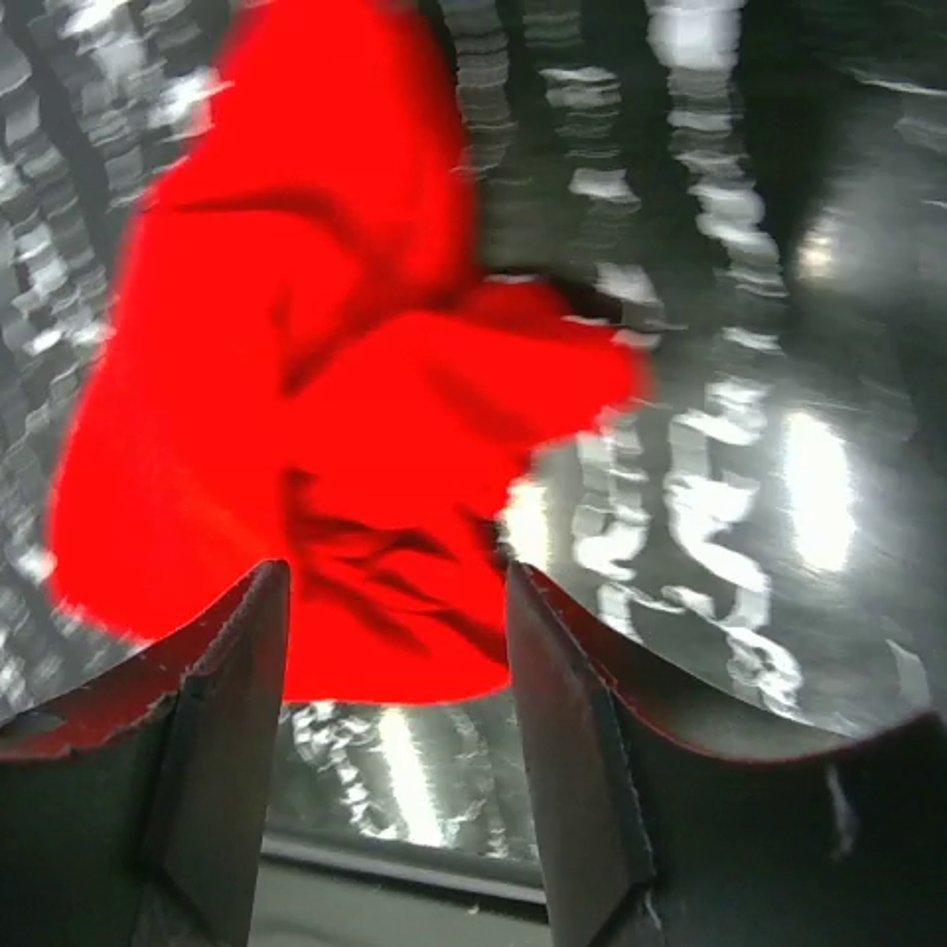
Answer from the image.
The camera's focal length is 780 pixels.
The red cloth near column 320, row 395 sits 127 mm from the gripper's fingertips.
